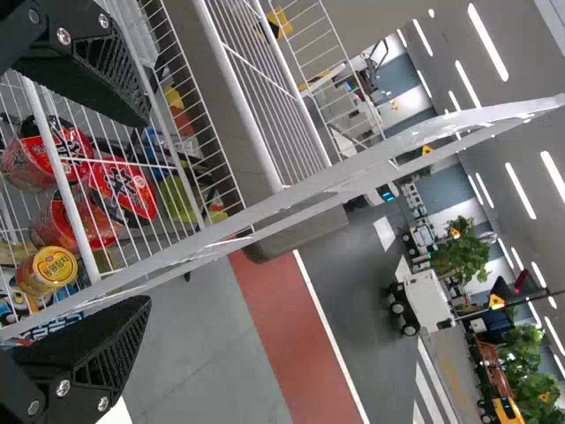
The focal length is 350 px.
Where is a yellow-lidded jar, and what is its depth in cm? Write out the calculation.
Pixel: (48, 269)
Edge pixels: (35, 253), (58, 288)
Size in pixels = √((58 − 35)² + (288 − 253)²) = 42 px
True size ≈ 7.1 cm
Depth = focal length × true size / size in pixels = 350 × 7.1 / 42 = 59.2 cm
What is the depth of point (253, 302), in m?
2.000
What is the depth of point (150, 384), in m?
1.196
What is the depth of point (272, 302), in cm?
218.0
